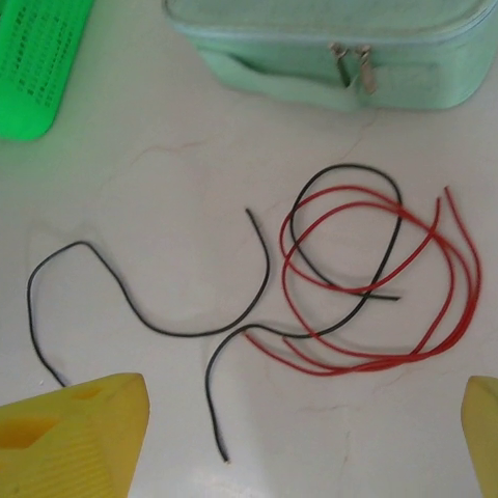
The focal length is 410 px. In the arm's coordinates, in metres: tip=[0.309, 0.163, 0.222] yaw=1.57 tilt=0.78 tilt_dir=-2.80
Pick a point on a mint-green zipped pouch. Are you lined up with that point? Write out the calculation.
Mint-green zipped pouch: at (333, 43)
Spot straight below the gripper: (398, 370)
Error right in the image: about -0.021 m
Error up in the image: about 0.204 m
Image right, in the arm's axes = (cos(yaw), sin(yaw)) = (cos(1.57), sin(1.57)) = (0.001, 1.000)
Image up, in the arm's axes = (-sin(yaw), cos(yaw)) = (-1.000, 0.001)
Move = error right * image right + error up * image up = -0.021 * (0.001, 1.000) + 0.204 * (-1.000, 0.001) = (-0.204, -0.021) m
New position = tip + move = (0.309, 0.163) + (-0.204, -0.021) = (0.105, 0.142) m
Distance to move = sqrt((-0.204)^2 + (-0.021)^2) = 0.205 m
Lined up (within 0.02 m)? 0.205 >= 0.02, so no
